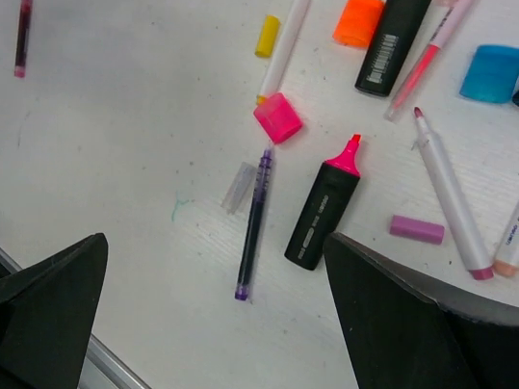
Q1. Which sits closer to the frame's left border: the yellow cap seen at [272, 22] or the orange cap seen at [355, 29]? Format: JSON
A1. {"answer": "the yellow cap"}

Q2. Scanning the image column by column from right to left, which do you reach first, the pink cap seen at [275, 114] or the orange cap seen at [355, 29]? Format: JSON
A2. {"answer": "the orange cap"}

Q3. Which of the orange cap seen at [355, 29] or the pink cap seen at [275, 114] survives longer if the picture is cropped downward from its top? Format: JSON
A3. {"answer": "the pink cap"}

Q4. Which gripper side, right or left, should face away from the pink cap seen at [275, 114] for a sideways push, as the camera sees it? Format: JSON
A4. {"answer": "left"}

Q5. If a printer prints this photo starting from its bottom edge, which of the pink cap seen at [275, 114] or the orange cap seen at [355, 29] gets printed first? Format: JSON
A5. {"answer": "the pink cap"}

